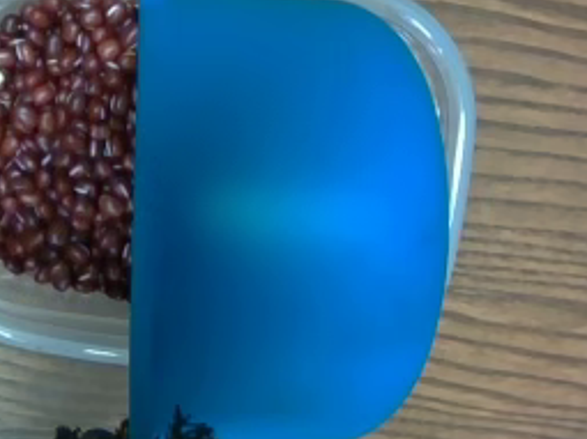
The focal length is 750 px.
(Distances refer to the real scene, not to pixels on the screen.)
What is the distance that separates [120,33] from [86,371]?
131 mm

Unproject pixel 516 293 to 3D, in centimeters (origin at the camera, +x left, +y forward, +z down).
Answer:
(-8.8, 32.5, 3.0)

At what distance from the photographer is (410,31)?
22.2cm

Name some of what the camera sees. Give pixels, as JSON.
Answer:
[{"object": "small blue scoop", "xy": [291, 214]}]

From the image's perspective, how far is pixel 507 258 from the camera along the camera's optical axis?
1.056ft

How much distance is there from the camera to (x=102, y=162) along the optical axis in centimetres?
21.7

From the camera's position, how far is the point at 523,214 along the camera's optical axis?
32.2 cm

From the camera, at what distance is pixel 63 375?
273 millimetres

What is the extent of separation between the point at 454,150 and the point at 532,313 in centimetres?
12.5

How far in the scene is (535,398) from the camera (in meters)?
0.33

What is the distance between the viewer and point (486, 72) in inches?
12.17

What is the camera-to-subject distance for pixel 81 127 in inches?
8.44

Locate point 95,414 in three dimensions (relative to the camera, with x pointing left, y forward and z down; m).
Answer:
(0.076, 0.279, 0.075)

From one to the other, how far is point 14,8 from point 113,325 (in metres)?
0.10
